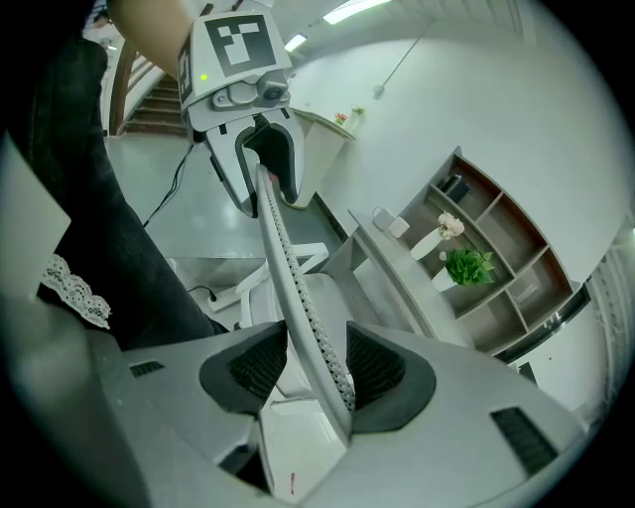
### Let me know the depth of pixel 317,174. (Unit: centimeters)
117 centimeters or so.

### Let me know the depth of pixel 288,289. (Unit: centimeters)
11 centimeters or so.

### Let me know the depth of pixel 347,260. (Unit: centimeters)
91 centimeters or so.

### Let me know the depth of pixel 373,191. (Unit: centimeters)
106 centimeters or so.

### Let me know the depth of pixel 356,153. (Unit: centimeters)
117 centimeters or so.

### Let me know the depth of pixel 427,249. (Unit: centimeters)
66 centimeters or so.

